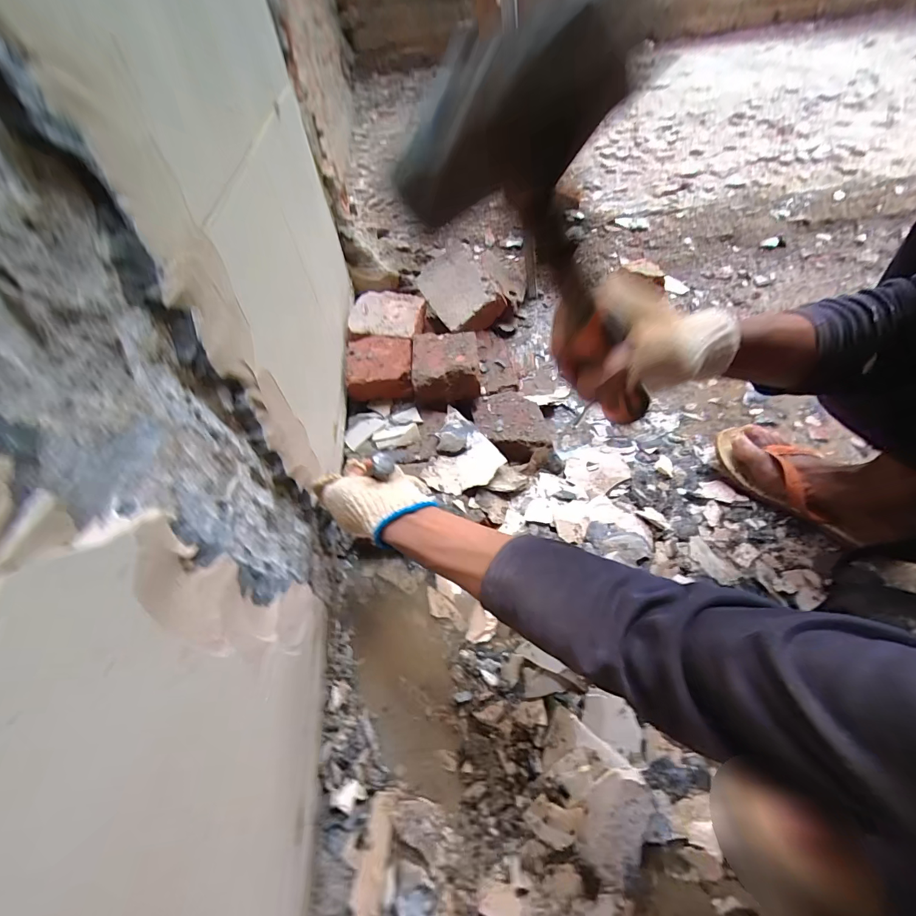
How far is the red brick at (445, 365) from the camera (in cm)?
65.1
